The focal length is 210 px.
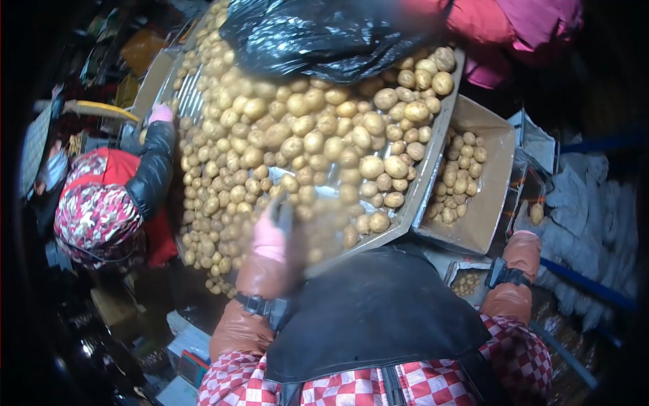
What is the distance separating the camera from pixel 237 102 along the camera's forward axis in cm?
46.1

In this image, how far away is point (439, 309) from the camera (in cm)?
20.9

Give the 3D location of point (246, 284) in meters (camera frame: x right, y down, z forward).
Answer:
(-0.175, 0.159, 0.355)

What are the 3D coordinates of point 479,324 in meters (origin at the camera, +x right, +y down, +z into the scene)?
(0.169, 0.144, 0.171)

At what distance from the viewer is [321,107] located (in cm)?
45.8

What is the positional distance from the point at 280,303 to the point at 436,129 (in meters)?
0.535

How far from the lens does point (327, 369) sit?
0.481 feet

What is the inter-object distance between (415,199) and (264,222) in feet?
1.160

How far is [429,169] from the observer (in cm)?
47.5

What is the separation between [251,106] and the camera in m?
0.440

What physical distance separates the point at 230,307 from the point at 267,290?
9.0cm

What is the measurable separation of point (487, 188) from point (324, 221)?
567mm

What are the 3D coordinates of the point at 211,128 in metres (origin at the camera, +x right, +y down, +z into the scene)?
(-0.353, -0.208, 0.479)

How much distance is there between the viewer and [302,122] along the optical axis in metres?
0.461

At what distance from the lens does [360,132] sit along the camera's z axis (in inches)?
17.96

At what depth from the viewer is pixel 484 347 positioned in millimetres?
135
